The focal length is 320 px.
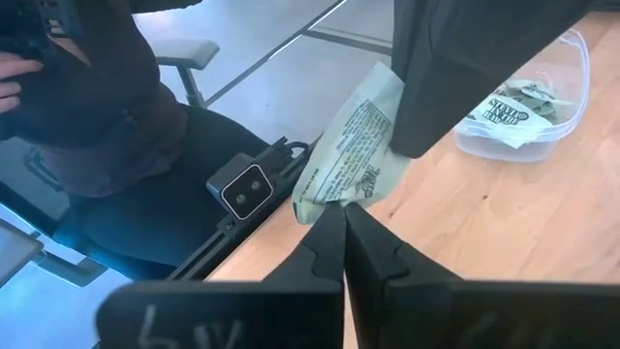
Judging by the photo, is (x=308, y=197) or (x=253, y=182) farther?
(x=253, y=182)

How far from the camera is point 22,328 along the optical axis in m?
1.30

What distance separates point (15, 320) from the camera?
1.34 m

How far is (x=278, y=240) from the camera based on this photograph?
0.28 meters

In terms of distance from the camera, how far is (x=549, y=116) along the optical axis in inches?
10.09

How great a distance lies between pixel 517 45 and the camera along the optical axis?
8.9cm

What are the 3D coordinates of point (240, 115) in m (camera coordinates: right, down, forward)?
(-0.433, -0.367, 1.985)

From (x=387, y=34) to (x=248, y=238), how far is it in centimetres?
229.9

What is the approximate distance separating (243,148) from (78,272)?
1.493 ft

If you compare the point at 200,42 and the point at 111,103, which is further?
the point at 200,42

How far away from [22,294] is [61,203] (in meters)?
1.18

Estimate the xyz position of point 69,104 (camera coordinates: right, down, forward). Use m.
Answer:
(-0.375, -0.109, 0.485)

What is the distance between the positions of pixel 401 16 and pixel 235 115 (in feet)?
6.52

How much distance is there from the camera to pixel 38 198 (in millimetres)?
651

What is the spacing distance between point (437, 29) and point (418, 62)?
0.44 inches

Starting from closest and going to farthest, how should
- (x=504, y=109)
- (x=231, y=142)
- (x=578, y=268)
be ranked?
(x=578, y=268) < (x=504, y=109) < (x=231, y=142)

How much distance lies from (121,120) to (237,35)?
8.085 ft

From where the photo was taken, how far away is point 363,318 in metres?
0.08

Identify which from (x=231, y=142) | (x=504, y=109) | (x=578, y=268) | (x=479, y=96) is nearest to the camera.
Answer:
(x=479, y=96)

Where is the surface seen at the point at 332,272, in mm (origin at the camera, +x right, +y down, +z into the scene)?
(5, 19, 61)

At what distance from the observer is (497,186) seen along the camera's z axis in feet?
0.84

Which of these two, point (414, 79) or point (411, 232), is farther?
point (411, 232)

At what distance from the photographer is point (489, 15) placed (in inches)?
3.37
